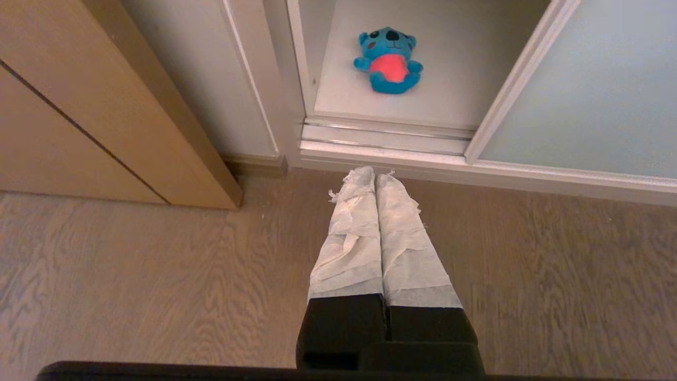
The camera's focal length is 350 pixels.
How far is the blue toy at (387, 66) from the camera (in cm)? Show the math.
True span ≈ 15.0 cm
Edge pixels: (379, 29), (394, 93)
Apparent span = √((394 - 379)² + (93 - 29)²) = 66 px
Depth = focal length · true span / apparent span = 350 · 15.0 / 66 = 79.5 cm
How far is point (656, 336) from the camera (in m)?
0.622
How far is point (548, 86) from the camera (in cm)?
53.7
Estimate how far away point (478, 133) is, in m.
0.665
